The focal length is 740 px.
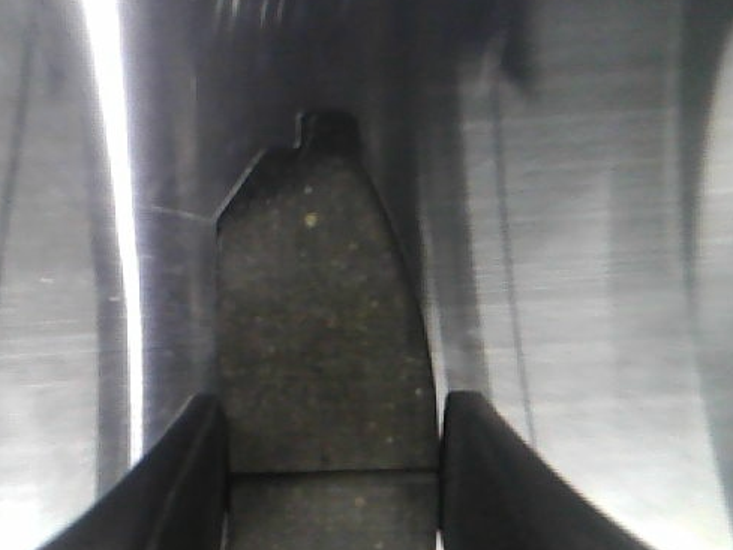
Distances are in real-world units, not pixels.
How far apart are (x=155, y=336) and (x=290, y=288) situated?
0.176ft

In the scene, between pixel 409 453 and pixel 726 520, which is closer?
pixel 409 453

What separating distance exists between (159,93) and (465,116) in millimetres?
61

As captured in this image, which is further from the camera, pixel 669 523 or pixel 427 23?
pixel 669 523

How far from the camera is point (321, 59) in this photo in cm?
14.5

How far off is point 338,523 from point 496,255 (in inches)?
2.76

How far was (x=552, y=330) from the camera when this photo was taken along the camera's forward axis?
0.554ft

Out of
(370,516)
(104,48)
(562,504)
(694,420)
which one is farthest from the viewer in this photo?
(694,420)

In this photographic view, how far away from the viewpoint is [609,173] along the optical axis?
0.15 m

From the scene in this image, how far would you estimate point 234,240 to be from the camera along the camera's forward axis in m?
0.11

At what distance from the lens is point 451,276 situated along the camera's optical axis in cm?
15.5

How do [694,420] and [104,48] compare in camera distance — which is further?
[694,420]

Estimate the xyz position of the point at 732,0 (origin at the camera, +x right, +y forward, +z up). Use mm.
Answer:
(74, 152, 55)

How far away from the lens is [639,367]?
0.550 feet

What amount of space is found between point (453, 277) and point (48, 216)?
8.8 cm

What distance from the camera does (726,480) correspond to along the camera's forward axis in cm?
16.7

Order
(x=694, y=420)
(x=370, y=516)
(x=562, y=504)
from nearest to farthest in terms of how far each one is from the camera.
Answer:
1. (x=562, y=504)
2. (x=370, y=516)
3. (x=694, y=420)

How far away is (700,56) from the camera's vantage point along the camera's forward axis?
0.16 metres

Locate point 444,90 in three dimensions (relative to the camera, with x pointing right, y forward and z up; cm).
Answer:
(1.5, 14.7, 3.7)

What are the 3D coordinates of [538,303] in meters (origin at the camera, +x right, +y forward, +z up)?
(0.038, 0.166, -0.006)

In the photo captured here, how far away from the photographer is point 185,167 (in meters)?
0.15

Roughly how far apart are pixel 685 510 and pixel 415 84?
110mm

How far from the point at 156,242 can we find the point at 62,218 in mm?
26
